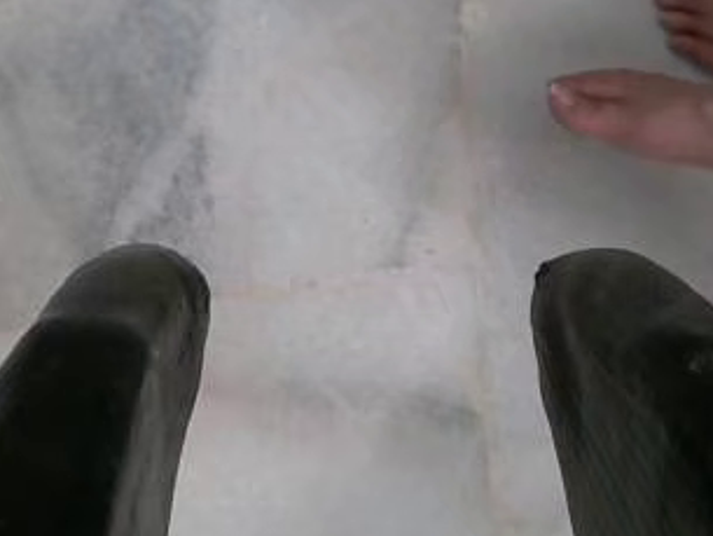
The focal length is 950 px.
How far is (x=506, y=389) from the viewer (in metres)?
0.766

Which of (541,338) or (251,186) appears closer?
(541,338)

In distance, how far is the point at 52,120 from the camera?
1.990 feet

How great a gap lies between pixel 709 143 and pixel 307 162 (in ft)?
0.884

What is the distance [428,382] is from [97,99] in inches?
13.07

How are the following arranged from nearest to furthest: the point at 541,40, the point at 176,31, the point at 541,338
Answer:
the point at 541,338, the point at 176,31, the point at 541,40

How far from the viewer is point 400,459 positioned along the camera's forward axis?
740 mm

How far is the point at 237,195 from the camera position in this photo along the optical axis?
0.659 meters

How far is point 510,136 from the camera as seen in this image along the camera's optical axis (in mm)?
735

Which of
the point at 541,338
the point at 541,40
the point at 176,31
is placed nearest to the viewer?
the point at 541,338

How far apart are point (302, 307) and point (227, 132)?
14.1 centimetres

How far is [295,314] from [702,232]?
378 millimetres

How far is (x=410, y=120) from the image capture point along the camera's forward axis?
27.61 inches

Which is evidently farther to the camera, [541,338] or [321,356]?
[321,356]

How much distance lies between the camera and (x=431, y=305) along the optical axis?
72.9 centimetres

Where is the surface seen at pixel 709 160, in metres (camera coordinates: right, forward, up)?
(0.213, 0.579, 0.066)

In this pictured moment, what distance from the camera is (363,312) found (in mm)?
707

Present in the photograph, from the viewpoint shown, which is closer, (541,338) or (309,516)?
(541,338)

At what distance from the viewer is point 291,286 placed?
2.243 feet

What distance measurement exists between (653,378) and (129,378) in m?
0.040

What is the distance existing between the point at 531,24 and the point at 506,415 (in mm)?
312

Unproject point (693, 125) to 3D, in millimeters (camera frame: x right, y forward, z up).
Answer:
(200, 568, 86)

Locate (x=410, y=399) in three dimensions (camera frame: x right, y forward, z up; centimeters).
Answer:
(4.0, 73.4, -10.2)
